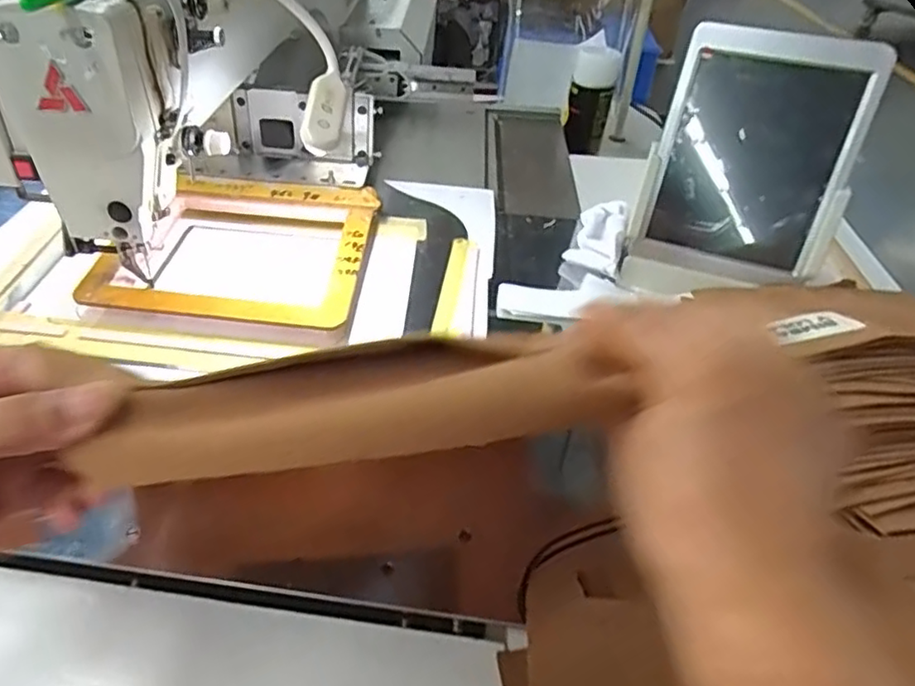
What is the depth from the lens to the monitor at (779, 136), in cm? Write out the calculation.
Opposite edges: (806, 33), (723, 277)
Real size across the view ~ 21.9 cm
Apparent size = sqrt((806 - 723)**2 + (277 - 33)**2) = 258 px
Focal length ~ 640 px
Distance = focal length * real size / apparent size = 640 * 21.9 / 258 = 54.3 cm
